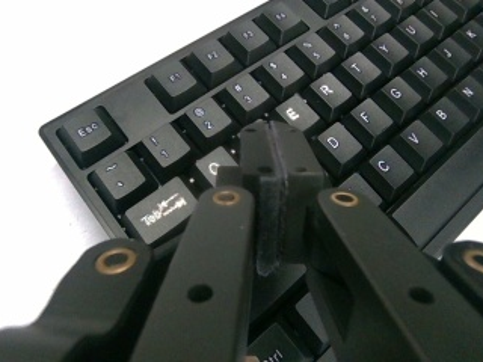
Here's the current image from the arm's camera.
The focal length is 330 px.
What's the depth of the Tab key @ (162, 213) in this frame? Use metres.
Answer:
Approx. 0.108 m
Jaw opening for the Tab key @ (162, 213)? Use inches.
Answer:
Approx. 0.6 in
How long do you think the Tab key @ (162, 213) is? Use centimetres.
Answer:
Approx. 2.2 cm
